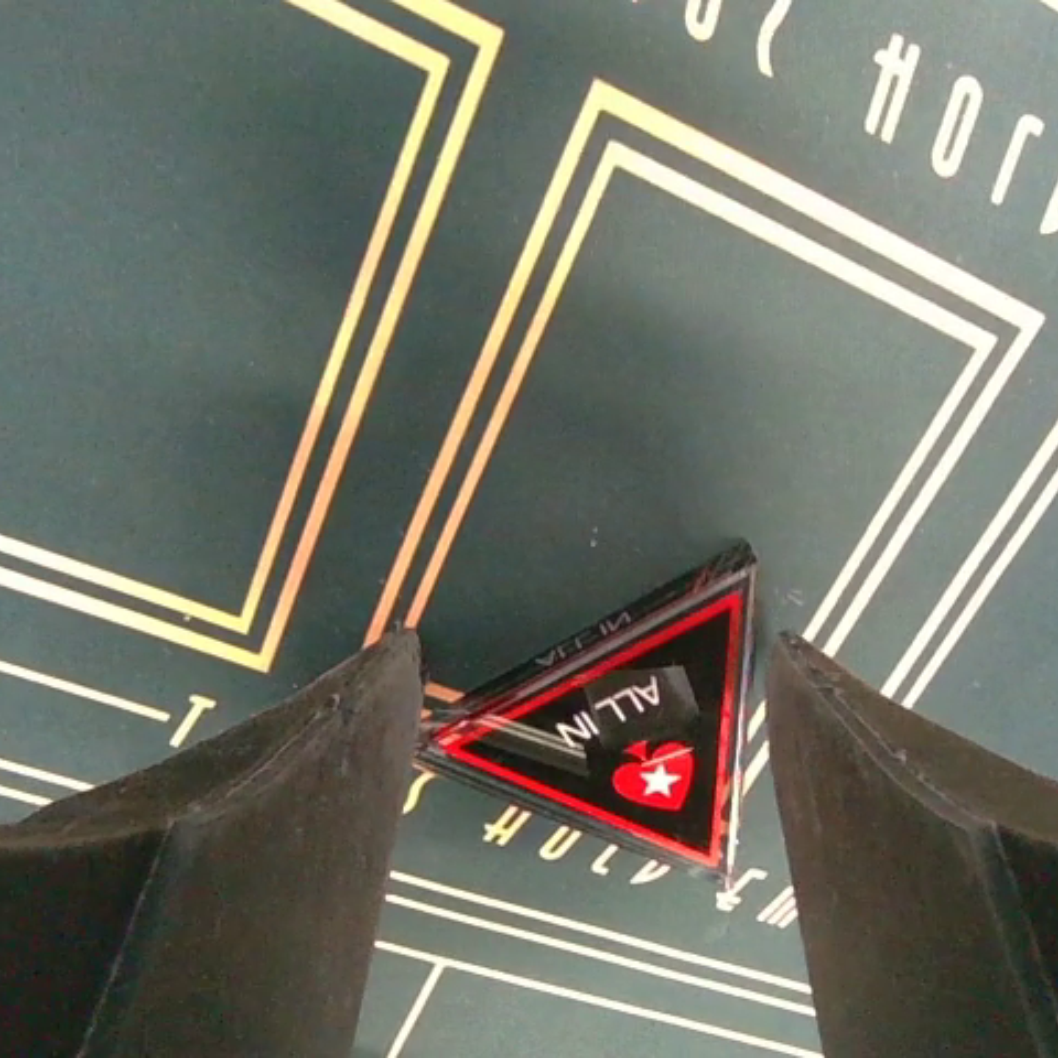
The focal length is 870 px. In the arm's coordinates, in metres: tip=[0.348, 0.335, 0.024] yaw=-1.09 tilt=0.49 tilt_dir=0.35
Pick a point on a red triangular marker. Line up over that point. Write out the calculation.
Red triangular marker: at (613, 732)
Spot straight below the gripper: (589, 652)
Gap right in the picture ≈ 0.004 m
Gap up in the picture ≈ -0.014 m
Picture right, in the arm's axes = (cos(yaw), sin(yaw)) = (cos(-1.09), sin(-1.09)) = (0.462, -0.887)
Picture up, in the arm's axes = (-sin(yaw), cos(yaw)) = (0.887, 0.462)
Move = gap right × picture right + gap up × picture up = 0.004 × (0.462, -0.887) + (-0.014) × (0.887, 0.462) = (-0.011, -0.010) m
New position = tip + move = (0.348, 0.335) + (-0.011, -0.010) = (0.337, 0.325) m
Distance to move = √((-0.011)² + (-0.010)²) = 0.015 m
Lined up already (within 0.02 m)? 0.015 < 0.02, so yes
